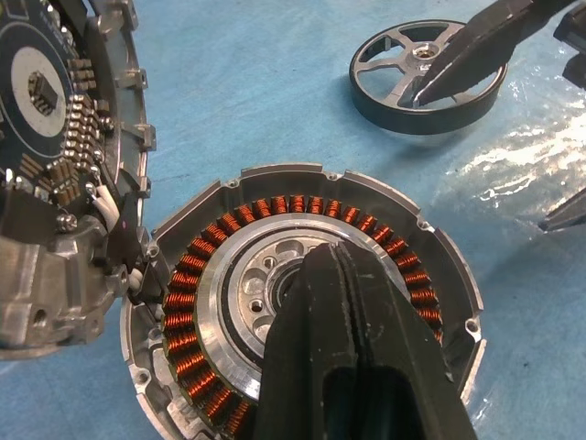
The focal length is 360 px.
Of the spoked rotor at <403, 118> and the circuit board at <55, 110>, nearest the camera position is the circuit board.
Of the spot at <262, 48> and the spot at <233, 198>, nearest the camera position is the spot at <233, 198>.
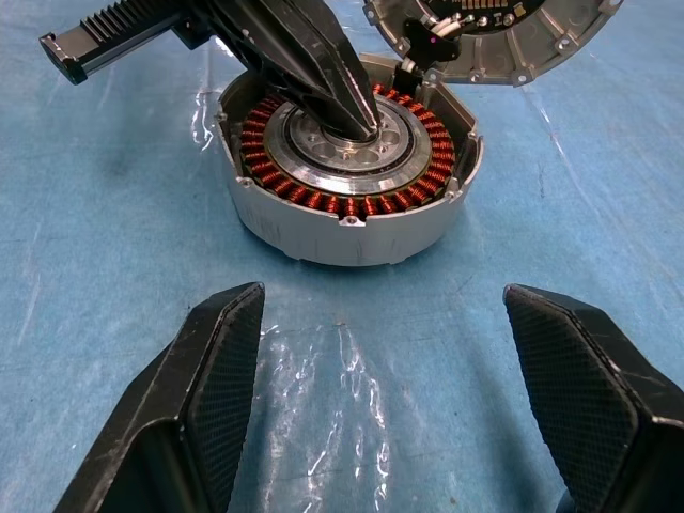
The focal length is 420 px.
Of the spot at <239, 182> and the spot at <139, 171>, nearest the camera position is the spot at <239, 182>.
